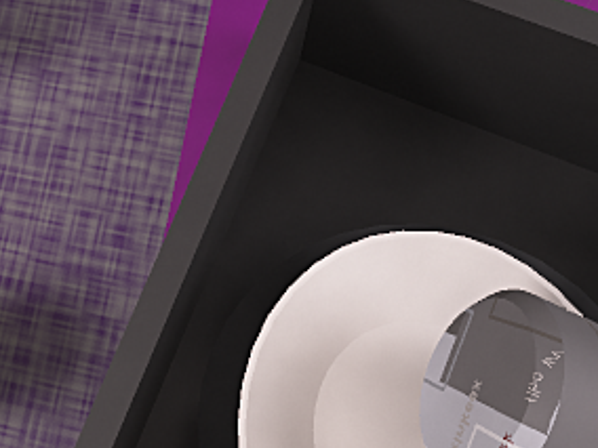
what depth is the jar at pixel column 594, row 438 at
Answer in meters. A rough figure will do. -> 0.29 meters.
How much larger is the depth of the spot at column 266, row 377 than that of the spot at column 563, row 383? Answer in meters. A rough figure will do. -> 0.06 meters.
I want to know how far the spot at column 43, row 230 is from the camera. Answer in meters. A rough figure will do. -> 0.49 meters.
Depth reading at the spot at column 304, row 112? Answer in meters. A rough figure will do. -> 0.50 meters.
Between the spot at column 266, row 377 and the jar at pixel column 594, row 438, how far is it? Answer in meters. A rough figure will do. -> 0.12 meters.
